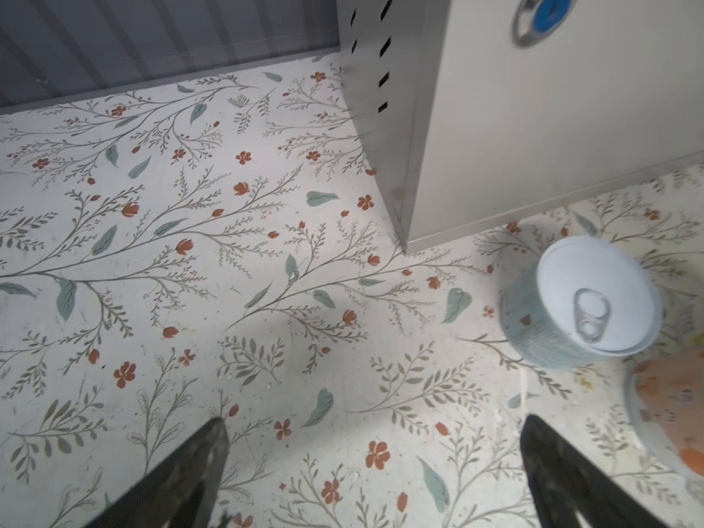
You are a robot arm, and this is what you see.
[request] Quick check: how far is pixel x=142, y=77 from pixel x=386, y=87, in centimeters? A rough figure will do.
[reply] 39 centimeters
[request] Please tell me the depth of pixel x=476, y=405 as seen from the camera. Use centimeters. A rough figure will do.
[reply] 21 centimeters
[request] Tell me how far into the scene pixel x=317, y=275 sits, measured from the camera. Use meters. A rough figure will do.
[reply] 0.26 meters
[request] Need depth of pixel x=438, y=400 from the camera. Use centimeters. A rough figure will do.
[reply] 21 centimeters
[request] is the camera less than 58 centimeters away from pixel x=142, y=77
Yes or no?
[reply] yes
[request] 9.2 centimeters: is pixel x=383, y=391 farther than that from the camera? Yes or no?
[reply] yes
